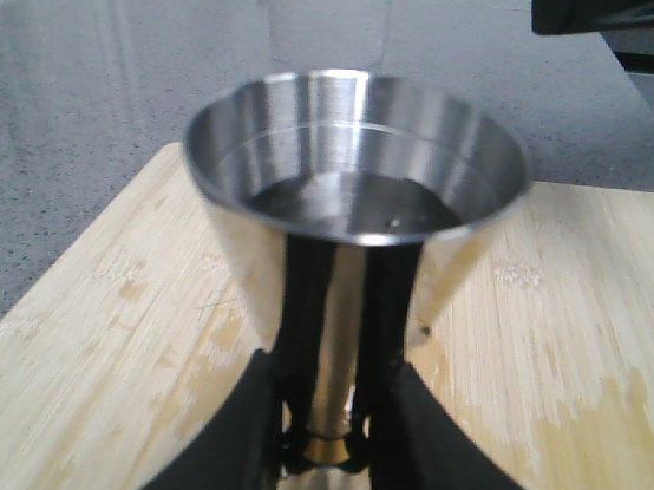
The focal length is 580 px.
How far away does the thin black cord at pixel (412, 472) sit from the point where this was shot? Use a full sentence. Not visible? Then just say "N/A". N/A
